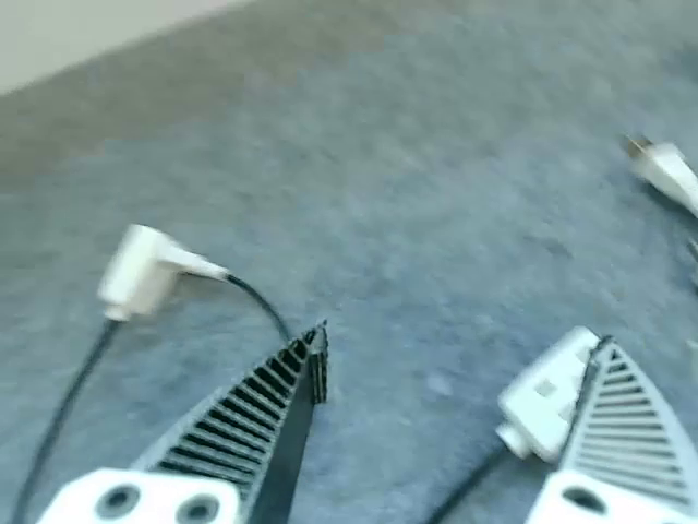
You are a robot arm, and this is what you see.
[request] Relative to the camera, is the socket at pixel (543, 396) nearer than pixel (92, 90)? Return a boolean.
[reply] True
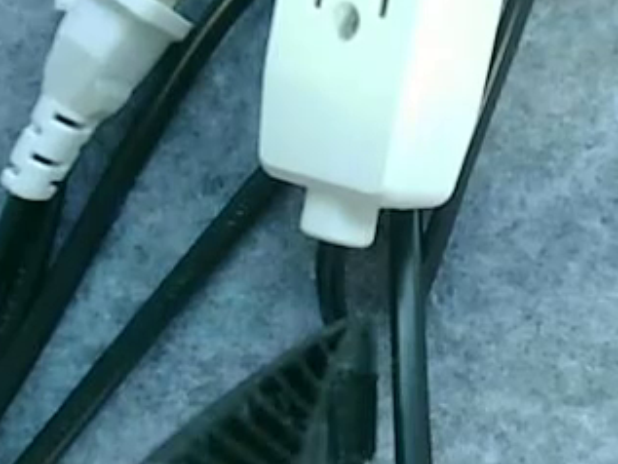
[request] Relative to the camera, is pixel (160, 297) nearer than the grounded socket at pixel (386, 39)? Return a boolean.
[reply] False
